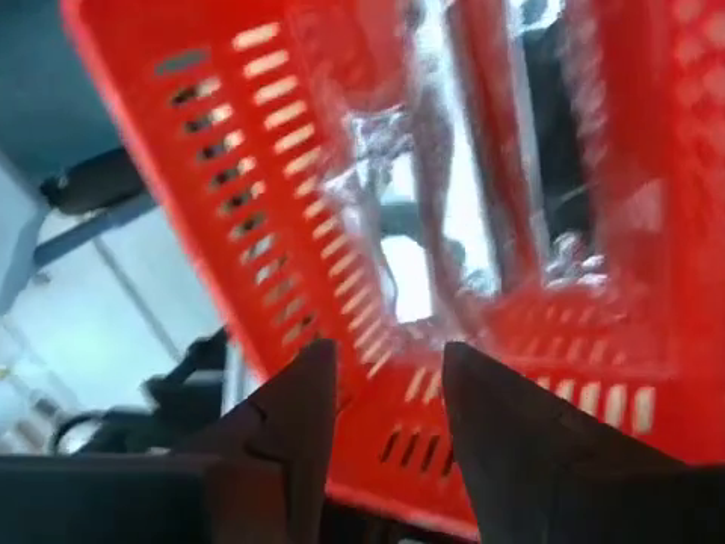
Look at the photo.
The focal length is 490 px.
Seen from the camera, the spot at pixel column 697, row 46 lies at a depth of 94 mm.
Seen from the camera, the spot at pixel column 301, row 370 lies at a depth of 87 mm.
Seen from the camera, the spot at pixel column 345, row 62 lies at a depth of 129 mm.
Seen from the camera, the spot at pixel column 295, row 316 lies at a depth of 153 mm.
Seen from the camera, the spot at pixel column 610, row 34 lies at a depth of 102 mm.
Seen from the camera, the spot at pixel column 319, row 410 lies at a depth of 82 mm.
